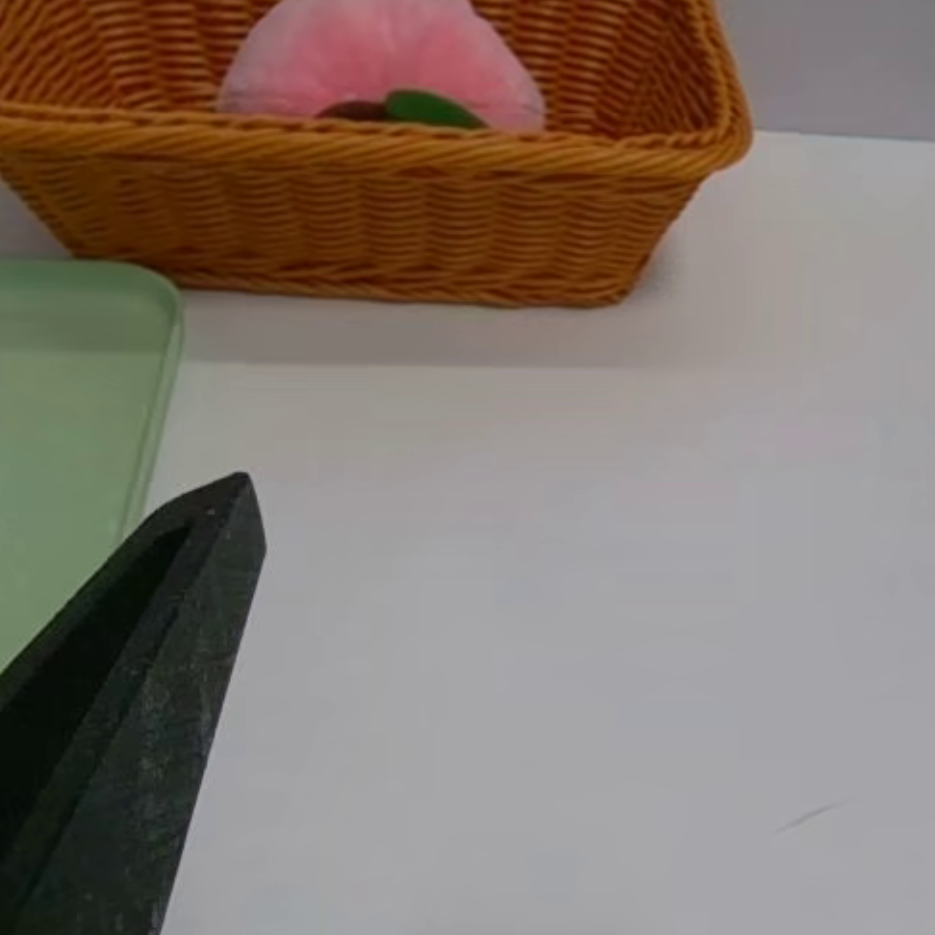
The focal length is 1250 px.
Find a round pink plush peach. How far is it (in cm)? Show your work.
Position in the image: (354, 43)
Edge pixels: (242, 43), (518, 60)
Size in pixels = √((518 - 242)² + (60 - 43)²) = 277 px
Physical size ≈ 10.0 cm
Depth = focal length · physical size / size in pixels = 1250 · 10.0 / 277 = 45.1 cm
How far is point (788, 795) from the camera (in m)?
0.359
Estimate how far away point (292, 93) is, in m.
0.438
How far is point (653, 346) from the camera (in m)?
0.499
